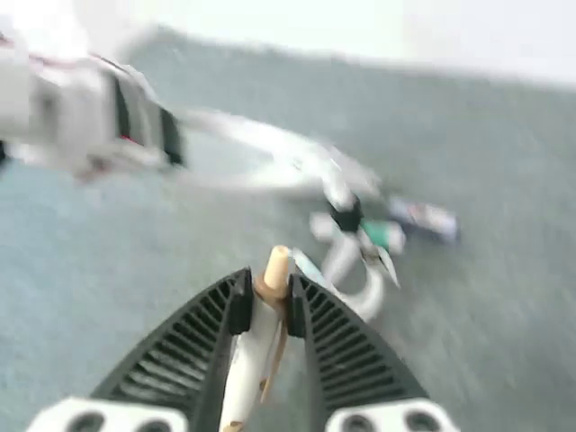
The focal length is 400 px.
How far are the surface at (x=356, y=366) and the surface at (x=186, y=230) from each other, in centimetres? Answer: It's about 37.8 centimetres.
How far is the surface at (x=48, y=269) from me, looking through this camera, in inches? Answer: I'd say 18.2 inches.
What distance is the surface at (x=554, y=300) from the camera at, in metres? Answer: 0.306 metres from the camera.
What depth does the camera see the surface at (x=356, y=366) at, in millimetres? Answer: About 94 millimetres.
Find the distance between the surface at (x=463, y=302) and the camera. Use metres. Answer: Depth: 0.322 metres.
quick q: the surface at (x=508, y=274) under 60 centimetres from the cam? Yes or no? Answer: Yes.
